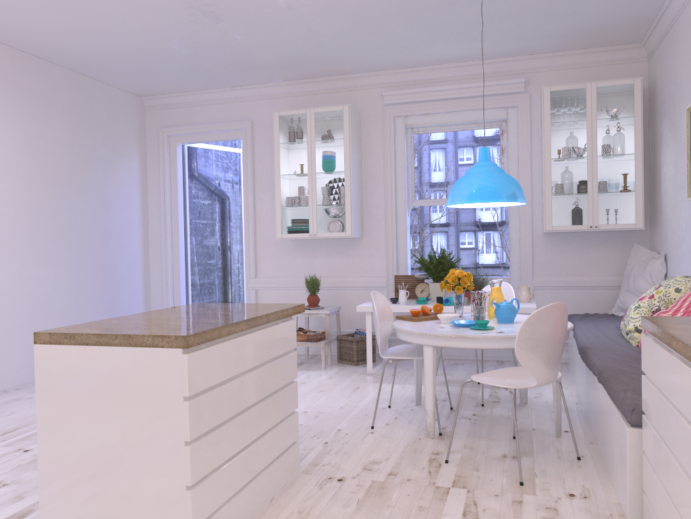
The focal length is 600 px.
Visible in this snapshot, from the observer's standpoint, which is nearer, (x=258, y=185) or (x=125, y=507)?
(x=125, y=507)

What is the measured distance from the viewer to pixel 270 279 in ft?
21.6

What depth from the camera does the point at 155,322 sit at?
2.47 metres

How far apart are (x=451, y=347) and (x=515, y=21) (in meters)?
2.92

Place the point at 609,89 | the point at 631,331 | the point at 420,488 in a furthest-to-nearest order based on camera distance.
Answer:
the point at 609,89
the point at 631,331
the point at 420,488

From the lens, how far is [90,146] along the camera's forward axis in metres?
6.10

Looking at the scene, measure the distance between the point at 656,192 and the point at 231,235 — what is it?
4833 millimetres

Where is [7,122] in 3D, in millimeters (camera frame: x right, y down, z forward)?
(-2890, -1169, 5121)

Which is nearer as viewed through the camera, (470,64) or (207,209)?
(470,64)

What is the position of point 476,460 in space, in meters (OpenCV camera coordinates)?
(0.69, 1.06, 3.15)

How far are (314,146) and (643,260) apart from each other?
3225mm

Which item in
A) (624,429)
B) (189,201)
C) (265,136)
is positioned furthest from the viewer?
(189,201)

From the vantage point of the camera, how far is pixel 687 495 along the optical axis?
1701 millimetres

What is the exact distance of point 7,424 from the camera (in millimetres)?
4014

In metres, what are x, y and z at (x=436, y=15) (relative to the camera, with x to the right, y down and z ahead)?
(0.71, -1.91, 4.67)

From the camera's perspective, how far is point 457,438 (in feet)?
11.6

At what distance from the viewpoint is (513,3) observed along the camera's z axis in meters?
4.48

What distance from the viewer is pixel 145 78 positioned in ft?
20.4

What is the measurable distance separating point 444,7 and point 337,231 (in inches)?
91.1

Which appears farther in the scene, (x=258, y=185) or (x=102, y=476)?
(x=258, y=185)

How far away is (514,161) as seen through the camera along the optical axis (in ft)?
19.3

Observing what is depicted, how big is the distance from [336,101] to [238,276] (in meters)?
2.68

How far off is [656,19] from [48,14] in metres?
4.74
